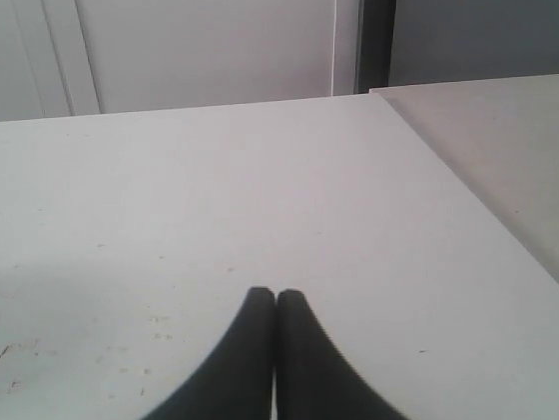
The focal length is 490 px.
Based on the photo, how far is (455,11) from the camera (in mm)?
940

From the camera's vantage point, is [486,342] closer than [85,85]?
Yes

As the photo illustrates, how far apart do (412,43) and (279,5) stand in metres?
0.276

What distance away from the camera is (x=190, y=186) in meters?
0.558

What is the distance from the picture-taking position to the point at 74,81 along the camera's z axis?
3.015 ft

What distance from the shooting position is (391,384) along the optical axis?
32.3cm

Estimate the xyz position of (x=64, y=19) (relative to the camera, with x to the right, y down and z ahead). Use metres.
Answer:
(-0.379, -0.336, 0.861)

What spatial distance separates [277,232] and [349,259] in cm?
7.9

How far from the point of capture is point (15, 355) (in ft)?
1.178

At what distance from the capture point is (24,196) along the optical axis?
54.9 cm

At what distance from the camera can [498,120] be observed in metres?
0.670

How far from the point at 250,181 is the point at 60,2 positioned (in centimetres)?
55.5

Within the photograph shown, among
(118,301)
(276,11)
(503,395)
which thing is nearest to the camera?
(503,395)

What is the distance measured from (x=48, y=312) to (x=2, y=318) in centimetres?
3.4

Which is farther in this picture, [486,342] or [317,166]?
[317,166]

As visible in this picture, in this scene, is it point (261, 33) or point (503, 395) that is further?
point (261, 33)

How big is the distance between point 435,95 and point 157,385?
620 millimetres

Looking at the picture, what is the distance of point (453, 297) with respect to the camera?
0.387 m

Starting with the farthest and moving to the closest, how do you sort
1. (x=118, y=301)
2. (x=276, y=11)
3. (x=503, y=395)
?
(x=276, y=11) > (x=118, y=301) > (x=503, y=395)

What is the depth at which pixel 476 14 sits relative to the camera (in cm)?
94.5

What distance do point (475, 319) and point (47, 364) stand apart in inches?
12.12

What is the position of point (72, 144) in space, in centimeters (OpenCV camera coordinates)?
(-28.0, -8.9, 66.5)

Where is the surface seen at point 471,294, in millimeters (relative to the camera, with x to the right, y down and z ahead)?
(148, 65, 386)
